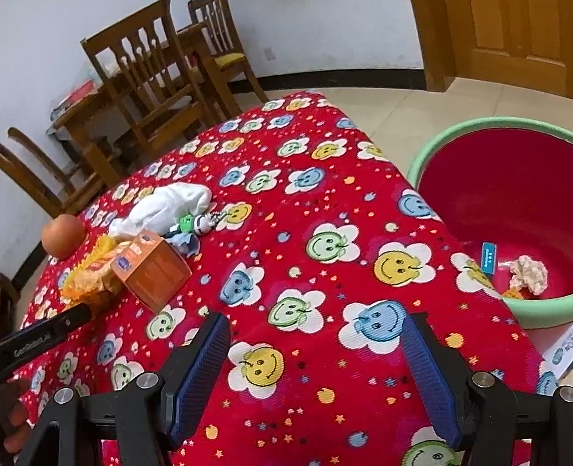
Which one is more distant from the lens: the spot at 237,134 or the spot at 170,113? -> The spot at 170,113
whether the small blue packet seen at 489,257 is farther from the viewer than the spot at 357,348 -> Yes
What's nearer the camera in this picture, the crumpled paper wad seen at 529,274 or the spot at 364,372? -> The spot at 364,372
How far off is the spot at 381,294 from whoever took this picture, in mm? -> About 177 mm
How much more depth does the spot at 406,114 have than the spot at 113,189, in mm? -> About 849 mm
